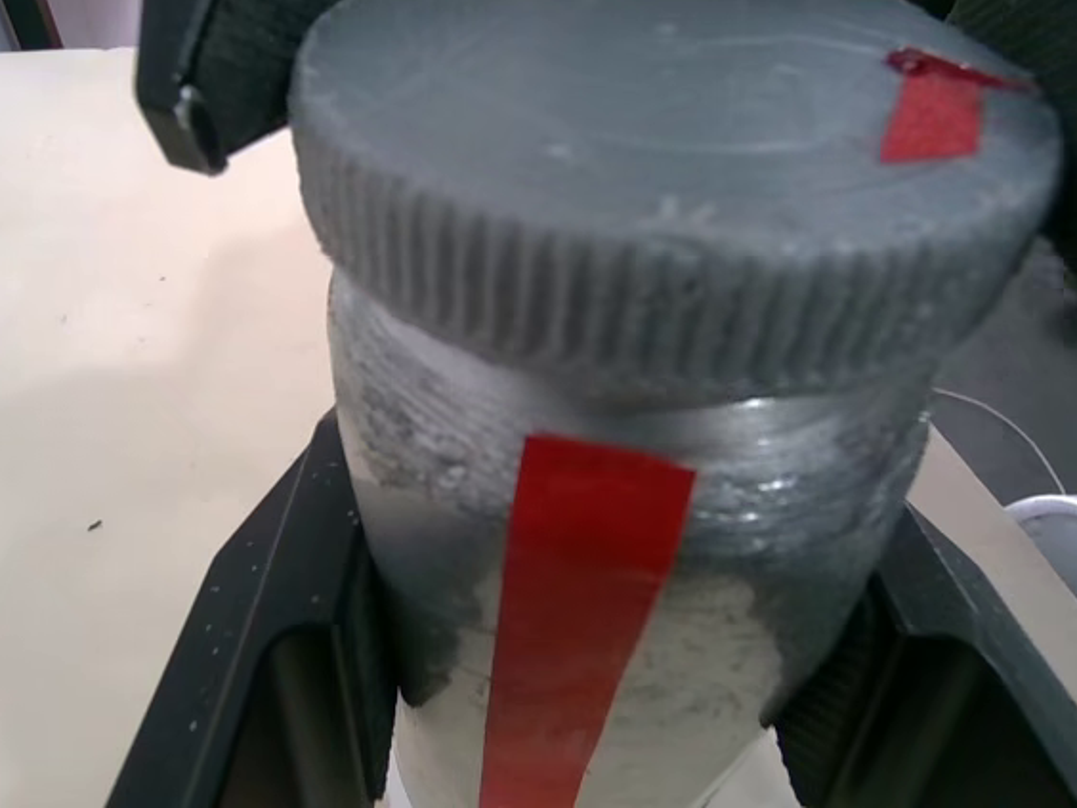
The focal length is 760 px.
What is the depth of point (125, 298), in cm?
31.3
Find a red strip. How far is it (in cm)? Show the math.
Pixel: (566, 654)
Edges: (500, 618), (635, 645)
Span in pixels = sqrt((635 - 500)**2 + (645 - 618)**2) = 138 px
Physical span ~ 1.0 cm
Depth = focal length * physical span / span in pixels = 760 * 1.0 / 138 = 5.5 cm
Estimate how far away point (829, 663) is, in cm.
6.4
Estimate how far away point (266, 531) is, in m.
0.065
